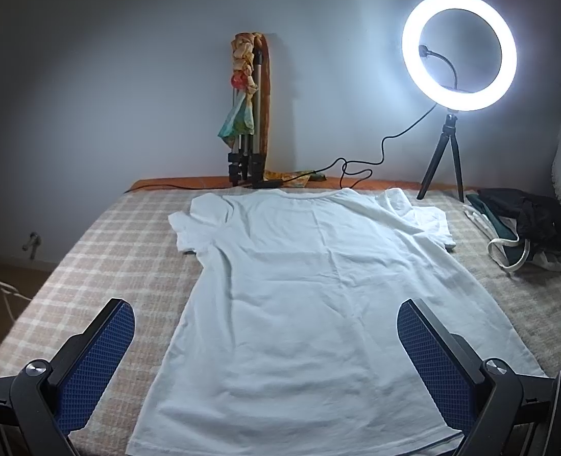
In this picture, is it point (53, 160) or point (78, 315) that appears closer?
point (78, 315)

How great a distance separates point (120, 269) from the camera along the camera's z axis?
436 millimetres

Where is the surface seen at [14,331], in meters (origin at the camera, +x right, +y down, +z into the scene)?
(-0.363, 0.151, 0.298)

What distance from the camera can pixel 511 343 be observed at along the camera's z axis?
0.986 ft

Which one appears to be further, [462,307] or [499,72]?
[499,72]

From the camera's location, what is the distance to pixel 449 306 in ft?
1.229

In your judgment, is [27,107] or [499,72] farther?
[27,107]

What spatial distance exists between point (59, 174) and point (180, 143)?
0.412m

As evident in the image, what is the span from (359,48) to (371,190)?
13.24 inches

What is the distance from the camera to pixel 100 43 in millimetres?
583

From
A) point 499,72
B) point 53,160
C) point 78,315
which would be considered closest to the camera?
point 78,315

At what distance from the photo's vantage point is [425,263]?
448 mm

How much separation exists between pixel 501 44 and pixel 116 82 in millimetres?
898

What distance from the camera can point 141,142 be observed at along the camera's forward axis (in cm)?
72.0

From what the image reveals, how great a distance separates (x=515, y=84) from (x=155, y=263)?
99.1cm

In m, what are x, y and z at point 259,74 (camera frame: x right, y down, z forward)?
(-0.042, -0.323, 0.607)

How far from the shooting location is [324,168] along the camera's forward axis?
77.2 centimetres

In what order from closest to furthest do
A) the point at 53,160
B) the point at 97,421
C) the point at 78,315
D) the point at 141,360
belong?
the point at 97,421
the point at 141,360
the point at 78,315
the point at 53,160

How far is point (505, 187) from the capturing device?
2.628ft

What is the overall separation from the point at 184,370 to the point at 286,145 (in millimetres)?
578

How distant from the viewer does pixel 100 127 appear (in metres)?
0.692

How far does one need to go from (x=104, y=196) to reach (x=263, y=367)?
2.372 feet

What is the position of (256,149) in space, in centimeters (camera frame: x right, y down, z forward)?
(-5.3, -17.4, 68.2)
